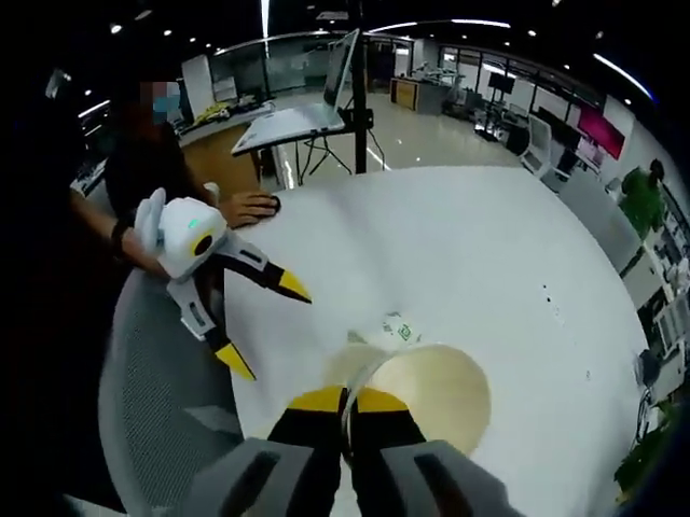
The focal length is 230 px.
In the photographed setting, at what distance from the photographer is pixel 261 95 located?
3979mm

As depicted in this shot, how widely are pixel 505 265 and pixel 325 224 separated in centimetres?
38.8

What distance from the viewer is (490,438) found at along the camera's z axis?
0.209m

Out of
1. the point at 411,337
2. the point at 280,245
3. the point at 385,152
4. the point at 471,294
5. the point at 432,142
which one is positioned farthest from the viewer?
the point at 432,142

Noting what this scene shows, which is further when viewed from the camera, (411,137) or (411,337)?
(411,137)

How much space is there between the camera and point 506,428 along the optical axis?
0.701ft

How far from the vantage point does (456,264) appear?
15.33 inches

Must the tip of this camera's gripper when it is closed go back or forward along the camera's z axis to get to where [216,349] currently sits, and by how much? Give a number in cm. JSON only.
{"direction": "forward", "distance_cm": 6.9}

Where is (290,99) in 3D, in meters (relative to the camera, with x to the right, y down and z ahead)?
(-1.208, -3.837, 3.702)

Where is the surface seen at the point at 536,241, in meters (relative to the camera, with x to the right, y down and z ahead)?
(0.495, -0.090, 0.432)

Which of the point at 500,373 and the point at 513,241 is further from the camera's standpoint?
the point at 513,241

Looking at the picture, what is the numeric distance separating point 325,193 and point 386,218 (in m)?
0.167

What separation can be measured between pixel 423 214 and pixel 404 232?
0.080 m

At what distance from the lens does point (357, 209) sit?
0.481 metres

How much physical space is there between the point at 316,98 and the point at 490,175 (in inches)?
177.51

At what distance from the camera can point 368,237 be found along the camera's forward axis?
429 mm

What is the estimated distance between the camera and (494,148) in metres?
2.704

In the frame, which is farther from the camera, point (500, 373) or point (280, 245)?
point (280, 245)

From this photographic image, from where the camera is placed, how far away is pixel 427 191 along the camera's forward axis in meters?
0.529

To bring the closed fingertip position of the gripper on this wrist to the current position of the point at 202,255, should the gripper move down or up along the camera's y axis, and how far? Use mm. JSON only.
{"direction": "up", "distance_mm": 75}

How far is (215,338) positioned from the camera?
0.198 metres

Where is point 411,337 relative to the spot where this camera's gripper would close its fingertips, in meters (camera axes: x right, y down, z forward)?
(0.067, 0.019, 0.132)

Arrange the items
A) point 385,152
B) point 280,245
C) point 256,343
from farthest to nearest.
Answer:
point 385,152
point 280,245
point 256,343

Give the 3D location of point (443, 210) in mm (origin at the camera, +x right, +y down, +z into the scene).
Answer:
(229, -155, 483)

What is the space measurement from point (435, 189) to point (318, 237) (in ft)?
1.133

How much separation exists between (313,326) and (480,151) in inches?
138.26

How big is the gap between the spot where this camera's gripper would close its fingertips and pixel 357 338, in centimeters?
13.5
